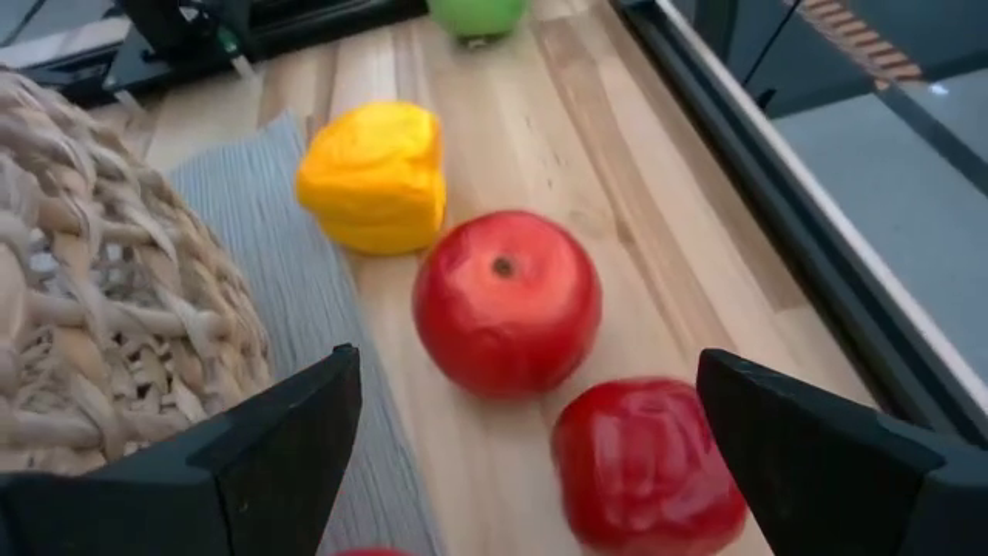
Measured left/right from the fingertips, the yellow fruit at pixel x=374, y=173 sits 68 mm to the left.
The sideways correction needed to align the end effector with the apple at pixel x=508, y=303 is 4 mm to the left.
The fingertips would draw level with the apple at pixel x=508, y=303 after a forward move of 69 mm.
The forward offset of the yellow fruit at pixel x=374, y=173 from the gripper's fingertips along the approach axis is 152 mm.
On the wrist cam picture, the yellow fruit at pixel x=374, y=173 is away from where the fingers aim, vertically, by 19 mm up.
